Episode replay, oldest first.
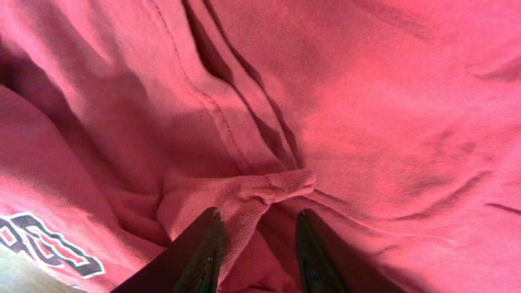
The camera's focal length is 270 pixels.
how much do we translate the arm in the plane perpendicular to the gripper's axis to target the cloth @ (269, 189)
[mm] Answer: right: 5 millimeters; up: 6 millimeters
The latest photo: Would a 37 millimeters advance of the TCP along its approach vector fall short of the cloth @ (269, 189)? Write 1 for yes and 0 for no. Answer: 0
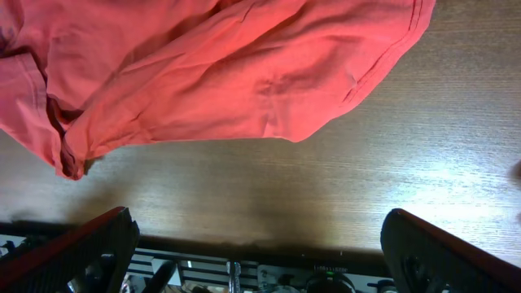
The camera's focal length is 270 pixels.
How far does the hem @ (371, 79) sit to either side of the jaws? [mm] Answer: right: 118 millimeters
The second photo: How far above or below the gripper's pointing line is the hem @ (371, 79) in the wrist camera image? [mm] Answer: up: 20 millimeters
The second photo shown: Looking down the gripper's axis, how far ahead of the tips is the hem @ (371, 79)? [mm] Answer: 210 millimeters
